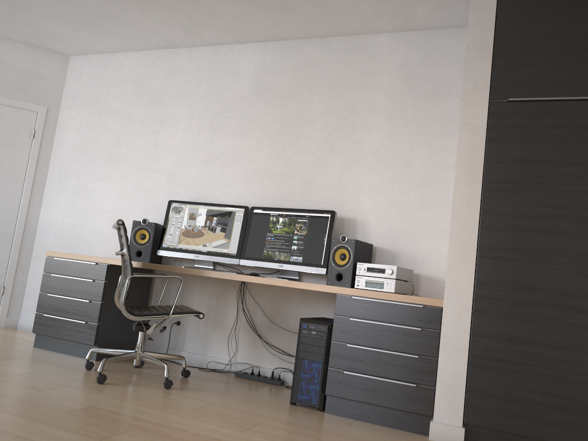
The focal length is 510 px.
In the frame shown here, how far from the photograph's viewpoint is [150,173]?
4.48 metres

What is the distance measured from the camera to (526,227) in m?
2.74

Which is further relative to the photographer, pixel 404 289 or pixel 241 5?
pixel 241 5

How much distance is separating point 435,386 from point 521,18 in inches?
84.6

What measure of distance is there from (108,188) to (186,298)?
1323 millimetres

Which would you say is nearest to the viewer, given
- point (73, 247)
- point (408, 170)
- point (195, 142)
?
point (408, 170)

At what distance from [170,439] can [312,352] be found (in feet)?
3.65

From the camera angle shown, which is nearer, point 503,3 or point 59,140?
point 503,3

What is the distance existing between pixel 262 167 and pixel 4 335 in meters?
2.60

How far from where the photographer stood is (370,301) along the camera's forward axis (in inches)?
118

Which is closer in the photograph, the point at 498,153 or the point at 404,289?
the point at 498,153

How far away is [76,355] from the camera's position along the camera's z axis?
148 inches

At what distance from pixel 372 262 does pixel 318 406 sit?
1084 millimetres

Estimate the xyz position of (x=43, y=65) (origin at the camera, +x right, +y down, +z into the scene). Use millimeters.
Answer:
(-2458, -1523, 4993)

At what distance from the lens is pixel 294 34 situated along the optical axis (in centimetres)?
408

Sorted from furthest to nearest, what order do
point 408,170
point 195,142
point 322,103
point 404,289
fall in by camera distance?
point 195,142 → point 322,103 → point 408,170 → point 404,289

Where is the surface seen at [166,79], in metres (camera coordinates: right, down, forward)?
(-1.15, -1.27, 4.59)

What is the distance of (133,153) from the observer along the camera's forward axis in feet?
15.1

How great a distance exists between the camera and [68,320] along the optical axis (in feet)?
12.4

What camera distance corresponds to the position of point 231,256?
3885 mm

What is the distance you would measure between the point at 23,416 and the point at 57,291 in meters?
1.75

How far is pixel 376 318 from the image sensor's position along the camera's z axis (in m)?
2.96

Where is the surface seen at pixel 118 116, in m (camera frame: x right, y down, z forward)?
(-1.64, -0.96, 4.73)
